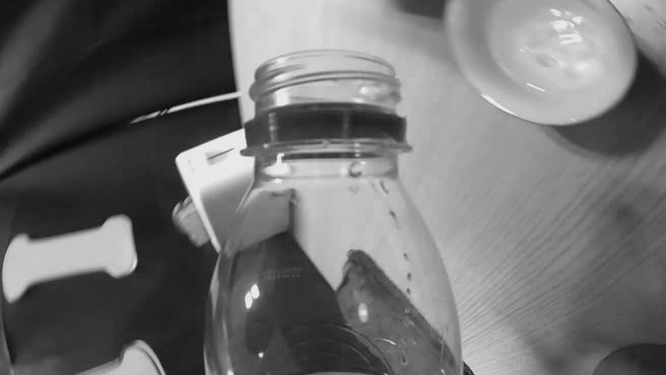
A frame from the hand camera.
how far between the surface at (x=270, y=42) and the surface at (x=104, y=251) 46.3 cm
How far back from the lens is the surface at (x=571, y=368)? 15.5 cm
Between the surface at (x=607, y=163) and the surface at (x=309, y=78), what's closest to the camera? The surface at (x=309, y=78)
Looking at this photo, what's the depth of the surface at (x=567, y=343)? 15.8 cm
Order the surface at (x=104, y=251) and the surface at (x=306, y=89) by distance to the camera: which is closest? The surface at (x=306, y=89)
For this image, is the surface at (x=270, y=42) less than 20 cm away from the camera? No
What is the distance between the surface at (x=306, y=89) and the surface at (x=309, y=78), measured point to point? 0.4 cm
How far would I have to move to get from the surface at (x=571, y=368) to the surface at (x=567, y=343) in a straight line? 3.1 cm
